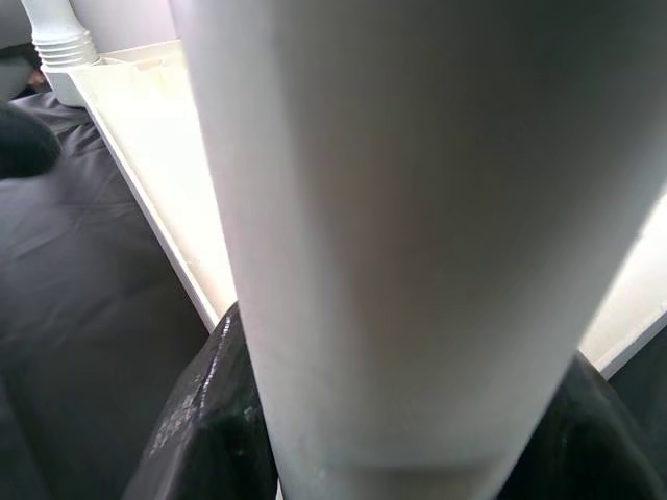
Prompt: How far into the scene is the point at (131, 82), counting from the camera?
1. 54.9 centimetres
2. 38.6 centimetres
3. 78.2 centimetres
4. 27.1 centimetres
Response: 2

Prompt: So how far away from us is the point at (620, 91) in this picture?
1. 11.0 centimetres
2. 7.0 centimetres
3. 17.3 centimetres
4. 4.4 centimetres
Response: 4

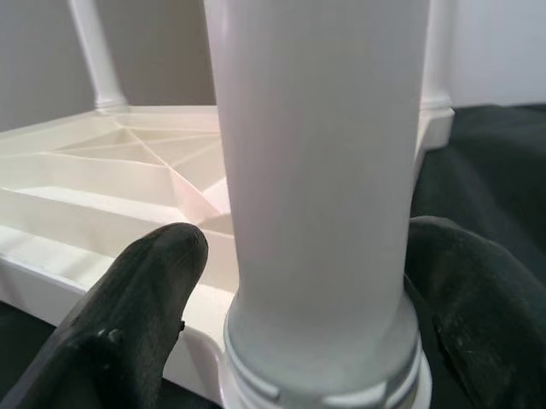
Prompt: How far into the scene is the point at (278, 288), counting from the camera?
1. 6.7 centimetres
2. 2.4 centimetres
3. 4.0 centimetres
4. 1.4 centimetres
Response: 1

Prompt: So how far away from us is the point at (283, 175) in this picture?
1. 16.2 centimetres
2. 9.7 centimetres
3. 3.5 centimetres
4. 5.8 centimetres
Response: 4

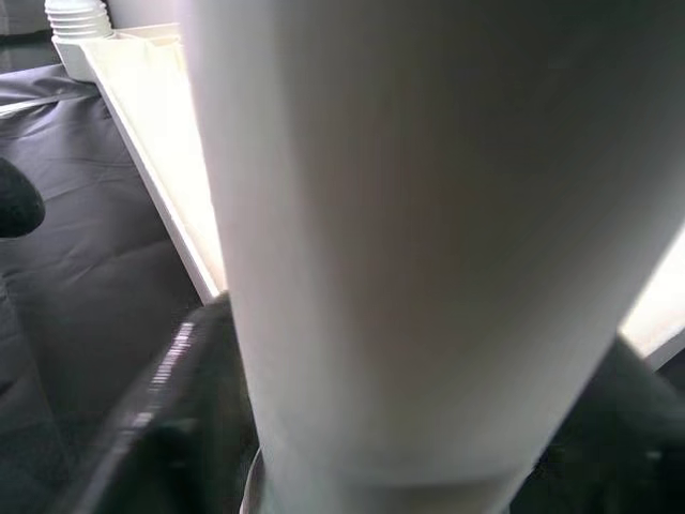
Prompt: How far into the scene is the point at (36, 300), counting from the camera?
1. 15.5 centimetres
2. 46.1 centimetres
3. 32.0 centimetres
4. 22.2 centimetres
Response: 4

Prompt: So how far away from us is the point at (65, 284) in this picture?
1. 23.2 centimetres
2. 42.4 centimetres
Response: 1

